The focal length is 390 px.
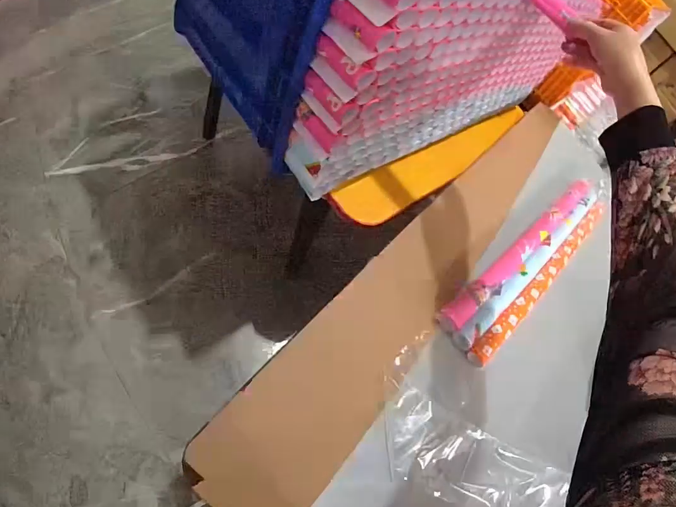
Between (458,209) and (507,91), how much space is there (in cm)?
31.9

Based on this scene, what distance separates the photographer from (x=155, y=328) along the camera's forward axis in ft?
2.621

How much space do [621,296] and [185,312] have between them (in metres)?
0.819

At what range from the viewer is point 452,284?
491 mm

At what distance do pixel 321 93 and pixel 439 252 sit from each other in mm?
251

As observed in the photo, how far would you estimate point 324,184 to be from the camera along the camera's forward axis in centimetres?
51.8

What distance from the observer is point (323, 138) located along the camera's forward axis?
1.443 feet

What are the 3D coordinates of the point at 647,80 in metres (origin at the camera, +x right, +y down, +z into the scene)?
(0.276, -0.169, 0.250)

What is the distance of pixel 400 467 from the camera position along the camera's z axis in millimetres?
395

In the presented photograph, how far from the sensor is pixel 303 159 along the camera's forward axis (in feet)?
1.609

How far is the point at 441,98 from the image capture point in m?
0.517

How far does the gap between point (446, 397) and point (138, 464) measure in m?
0.681

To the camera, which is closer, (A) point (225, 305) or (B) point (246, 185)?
(A) point (225, 305)

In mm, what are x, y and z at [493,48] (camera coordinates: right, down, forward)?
(209, -296, 470)

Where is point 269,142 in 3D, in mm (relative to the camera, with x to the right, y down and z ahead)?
(-98, -153, 523)

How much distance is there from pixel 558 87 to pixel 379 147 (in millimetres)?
582

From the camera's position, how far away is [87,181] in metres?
0.918

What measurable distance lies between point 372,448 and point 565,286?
14.75 inches

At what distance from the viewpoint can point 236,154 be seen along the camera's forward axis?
1047 mm
